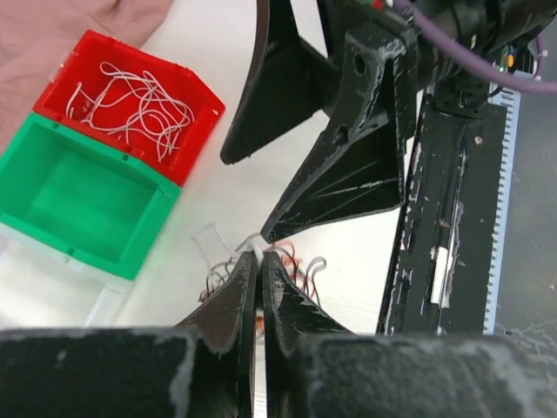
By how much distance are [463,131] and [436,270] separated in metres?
0.195

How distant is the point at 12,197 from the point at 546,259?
65.0 centimetres

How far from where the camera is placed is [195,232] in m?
0.464

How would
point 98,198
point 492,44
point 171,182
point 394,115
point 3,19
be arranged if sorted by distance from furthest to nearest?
point 3,19
point 98,198
point 171,182
point 492,44
point 394,115

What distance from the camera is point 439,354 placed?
33mm

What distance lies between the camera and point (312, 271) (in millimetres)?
462

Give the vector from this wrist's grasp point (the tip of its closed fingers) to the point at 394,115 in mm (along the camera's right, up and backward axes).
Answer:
(56, 58, -11)

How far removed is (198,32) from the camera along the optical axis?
533mm

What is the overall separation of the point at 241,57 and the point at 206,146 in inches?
5.59

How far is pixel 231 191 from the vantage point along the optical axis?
0.479m

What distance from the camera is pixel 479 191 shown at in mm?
496

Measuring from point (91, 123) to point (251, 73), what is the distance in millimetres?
332

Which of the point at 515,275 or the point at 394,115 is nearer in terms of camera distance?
the point at 394,115

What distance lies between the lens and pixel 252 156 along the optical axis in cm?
49.2

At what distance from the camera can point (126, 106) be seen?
0.490 metres

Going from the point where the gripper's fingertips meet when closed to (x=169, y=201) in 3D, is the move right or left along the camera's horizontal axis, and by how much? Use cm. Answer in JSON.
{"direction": "left", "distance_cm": 12.2}

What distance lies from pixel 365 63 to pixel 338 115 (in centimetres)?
3.0

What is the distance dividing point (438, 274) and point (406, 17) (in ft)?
1.260

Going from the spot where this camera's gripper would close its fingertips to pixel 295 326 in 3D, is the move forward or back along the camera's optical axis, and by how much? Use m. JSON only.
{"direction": "back", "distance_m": 0.072}

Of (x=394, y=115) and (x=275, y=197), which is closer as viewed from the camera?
(x=394, y=115)

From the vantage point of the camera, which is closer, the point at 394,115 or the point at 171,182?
the point at 394,115

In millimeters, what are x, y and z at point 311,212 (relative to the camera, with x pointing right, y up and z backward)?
(18, -2, -209)

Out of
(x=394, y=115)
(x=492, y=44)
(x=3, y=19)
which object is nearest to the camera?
(x=394, y=115)

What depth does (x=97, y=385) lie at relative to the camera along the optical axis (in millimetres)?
30

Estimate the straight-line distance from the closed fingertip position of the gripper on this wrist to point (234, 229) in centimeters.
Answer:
32.3

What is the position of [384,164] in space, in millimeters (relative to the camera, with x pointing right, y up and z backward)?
(54, 23, -196)

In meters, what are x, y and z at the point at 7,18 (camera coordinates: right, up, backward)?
(-0.371, 0.260, -0.497)
